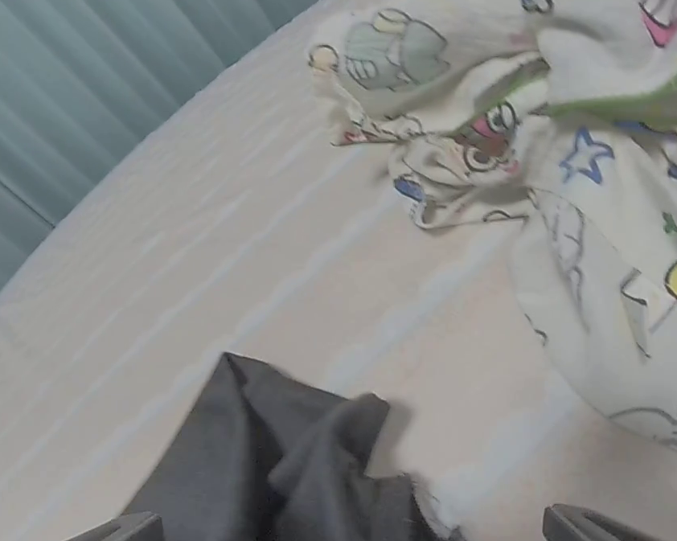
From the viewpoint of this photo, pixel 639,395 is 9.9 centimetres away.
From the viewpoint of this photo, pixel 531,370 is 13.7 centimetres away.
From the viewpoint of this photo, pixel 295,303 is 23.0 centimetres away.
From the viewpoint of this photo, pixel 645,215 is 10.7 centimetres away.
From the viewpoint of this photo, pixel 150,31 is 114.0 centimetres away.
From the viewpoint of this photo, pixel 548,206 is 13.5 centimetres away.
